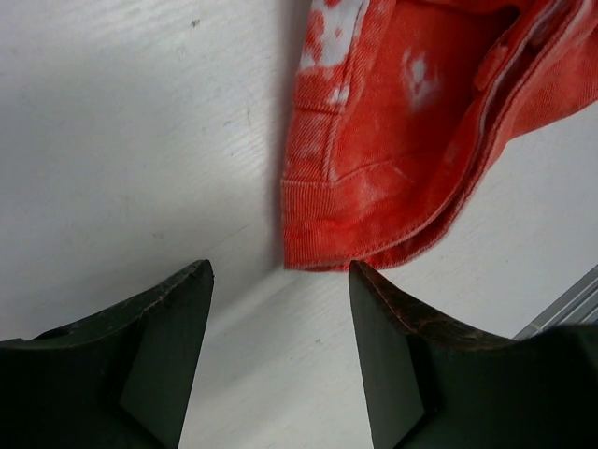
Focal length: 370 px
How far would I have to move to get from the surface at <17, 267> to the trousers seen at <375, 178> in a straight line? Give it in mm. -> 136 mm
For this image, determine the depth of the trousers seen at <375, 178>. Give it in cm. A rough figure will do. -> 16 cm
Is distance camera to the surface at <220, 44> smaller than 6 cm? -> No
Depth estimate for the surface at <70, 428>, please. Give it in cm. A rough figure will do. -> 6 cm
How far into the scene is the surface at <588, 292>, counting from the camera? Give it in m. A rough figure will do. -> 0.33 m
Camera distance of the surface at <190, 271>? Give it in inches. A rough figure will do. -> 5 in
